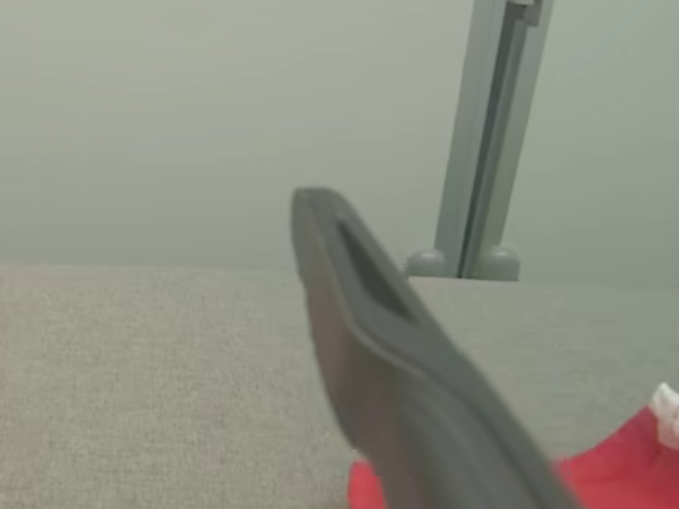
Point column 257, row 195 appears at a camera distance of 0.774 m.
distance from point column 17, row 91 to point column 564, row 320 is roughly 0.475 m
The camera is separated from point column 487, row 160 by 0.813 m.
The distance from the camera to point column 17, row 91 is 0.675 m.
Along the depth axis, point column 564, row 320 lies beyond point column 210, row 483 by 0.159 m.
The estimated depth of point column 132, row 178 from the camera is 0.739 m.
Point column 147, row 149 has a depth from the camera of 0.728 m.
